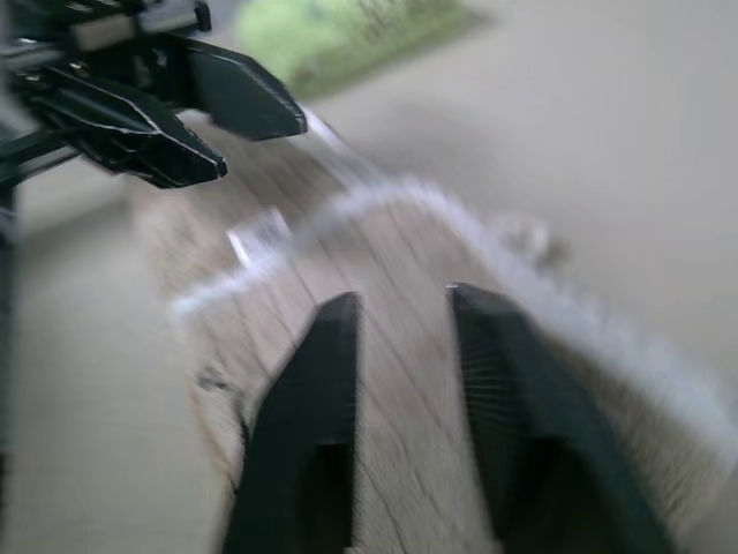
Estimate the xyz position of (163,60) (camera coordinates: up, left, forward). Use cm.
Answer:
(8.0, 7.5, 16.8)

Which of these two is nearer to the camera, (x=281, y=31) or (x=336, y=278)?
(x=336, y=278)

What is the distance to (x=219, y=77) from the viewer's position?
170 mm

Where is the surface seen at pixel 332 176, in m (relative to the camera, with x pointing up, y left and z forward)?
(0.049, 0.015, 0.222)

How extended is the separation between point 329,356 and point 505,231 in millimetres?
115

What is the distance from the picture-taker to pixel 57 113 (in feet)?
0.488

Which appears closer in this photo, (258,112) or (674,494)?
(674,494)

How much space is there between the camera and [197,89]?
179mm

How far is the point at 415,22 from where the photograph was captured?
1.076 ft

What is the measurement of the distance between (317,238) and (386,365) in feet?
0.237

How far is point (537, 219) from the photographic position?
171 mm

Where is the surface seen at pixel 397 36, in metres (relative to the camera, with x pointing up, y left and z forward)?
(0.173, -0.024, 0.327)

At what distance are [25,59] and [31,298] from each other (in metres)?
0.138

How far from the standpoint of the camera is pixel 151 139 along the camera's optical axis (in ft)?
0.451

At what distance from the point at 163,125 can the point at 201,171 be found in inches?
0.69

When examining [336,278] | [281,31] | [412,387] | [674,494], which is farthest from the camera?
[281,31]

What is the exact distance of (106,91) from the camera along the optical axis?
14.3 cm

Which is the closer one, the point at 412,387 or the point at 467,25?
the point at 412,387

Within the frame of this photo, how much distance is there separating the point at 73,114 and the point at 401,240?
0.119 meters

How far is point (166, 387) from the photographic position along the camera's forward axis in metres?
0.162

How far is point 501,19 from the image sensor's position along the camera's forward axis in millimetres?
334

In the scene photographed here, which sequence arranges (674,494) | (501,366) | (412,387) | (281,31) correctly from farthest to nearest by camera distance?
(281,31), (412,387), (674,494), (501,366)

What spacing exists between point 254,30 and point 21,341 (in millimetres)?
254
